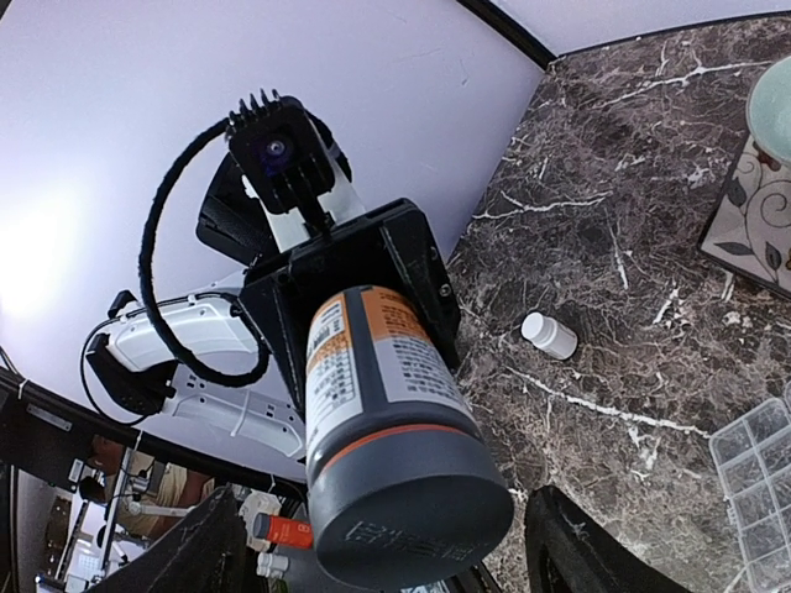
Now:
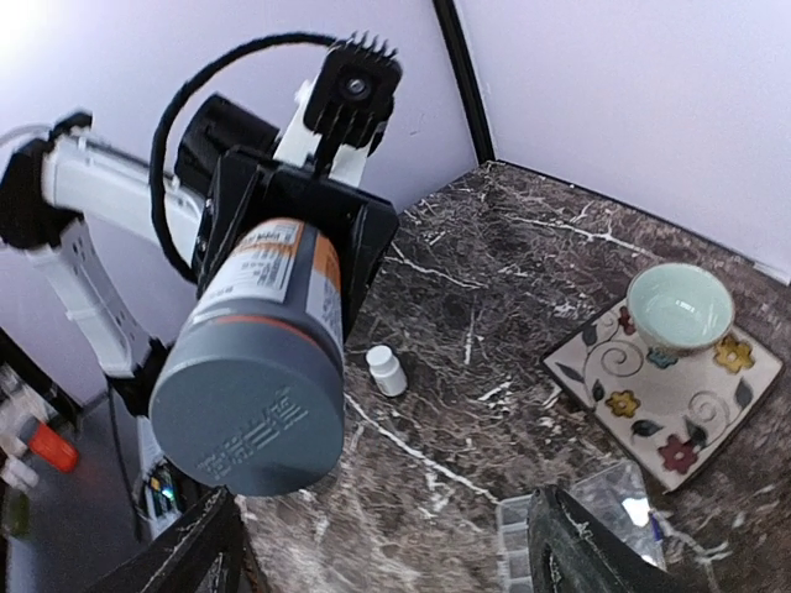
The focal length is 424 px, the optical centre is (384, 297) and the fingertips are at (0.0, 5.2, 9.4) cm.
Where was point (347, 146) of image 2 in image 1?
[323, 194]
